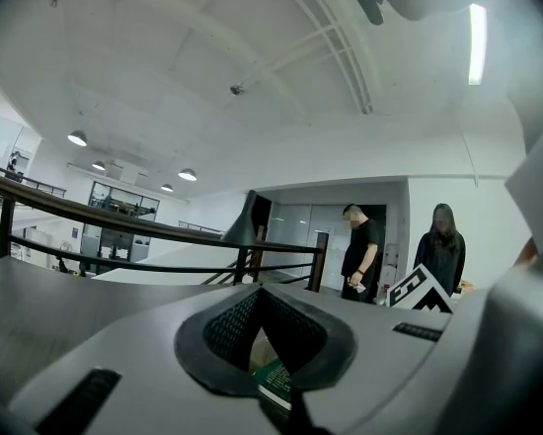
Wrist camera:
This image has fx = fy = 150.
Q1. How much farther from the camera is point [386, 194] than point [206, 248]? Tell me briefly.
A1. Something like 1.01m.

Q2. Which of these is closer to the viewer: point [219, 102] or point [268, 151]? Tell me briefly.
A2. Pretty sure it's point [219, 102].

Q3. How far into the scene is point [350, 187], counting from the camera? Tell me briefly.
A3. Maybe 3.96m.

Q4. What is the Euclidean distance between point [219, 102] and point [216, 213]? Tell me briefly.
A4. Approximately 3.43m.

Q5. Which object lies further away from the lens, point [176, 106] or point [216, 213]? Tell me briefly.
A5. Point [216, 213] sits farther back.

